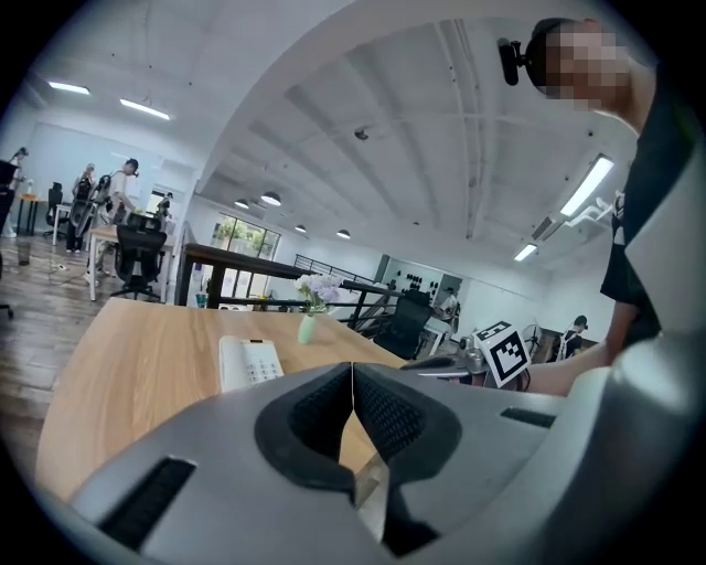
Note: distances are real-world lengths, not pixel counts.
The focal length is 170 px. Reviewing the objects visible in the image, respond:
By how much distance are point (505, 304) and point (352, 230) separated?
578.5cm

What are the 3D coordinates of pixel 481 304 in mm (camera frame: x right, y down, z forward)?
(3865, 657, 4201)

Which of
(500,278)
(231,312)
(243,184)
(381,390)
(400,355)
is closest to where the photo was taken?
(381,390)

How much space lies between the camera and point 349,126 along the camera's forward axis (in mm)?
2415

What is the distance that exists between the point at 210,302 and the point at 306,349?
52.9 cm

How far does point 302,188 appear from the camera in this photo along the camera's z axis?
194.46 inches

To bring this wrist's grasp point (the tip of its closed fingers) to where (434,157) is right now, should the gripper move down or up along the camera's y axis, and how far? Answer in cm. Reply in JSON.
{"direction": "up", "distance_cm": 233.5}

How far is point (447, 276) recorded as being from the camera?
5.01 meters

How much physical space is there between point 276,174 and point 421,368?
5.89 metres

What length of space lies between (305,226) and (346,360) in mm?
6985

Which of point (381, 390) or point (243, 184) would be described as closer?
point (381, 390)

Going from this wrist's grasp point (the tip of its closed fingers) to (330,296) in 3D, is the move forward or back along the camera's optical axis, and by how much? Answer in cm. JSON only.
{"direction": "forward", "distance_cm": 48.5}

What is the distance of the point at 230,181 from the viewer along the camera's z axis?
15.374 ft

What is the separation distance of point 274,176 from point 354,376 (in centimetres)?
598.3

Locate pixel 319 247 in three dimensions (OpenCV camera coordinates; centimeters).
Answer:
(-134.4, -145.5, 695.5)

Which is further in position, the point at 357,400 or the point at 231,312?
the point at 231,312

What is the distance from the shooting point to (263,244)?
6.48 m

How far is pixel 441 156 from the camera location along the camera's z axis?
7.685ft

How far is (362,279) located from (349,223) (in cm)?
231.6

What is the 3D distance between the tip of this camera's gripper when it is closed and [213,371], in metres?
0.47

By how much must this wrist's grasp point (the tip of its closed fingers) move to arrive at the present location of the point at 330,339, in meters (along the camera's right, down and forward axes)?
(-0.113, 0.240, 0.712)

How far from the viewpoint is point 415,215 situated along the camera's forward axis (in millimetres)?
4797

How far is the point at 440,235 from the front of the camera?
499.5 centimetres

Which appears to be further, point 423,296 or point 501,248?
point 501,248

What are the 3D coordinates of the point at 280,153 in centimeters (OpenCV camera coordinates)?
(-177.3, -324.0, 343.6)

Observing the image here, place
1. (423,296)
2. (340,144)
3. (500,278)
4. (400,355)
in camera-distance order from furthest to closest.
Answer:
(500,278)
(340,144)
(423,296)
(400,355)

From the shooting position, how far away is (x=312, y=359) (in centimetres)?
59.5
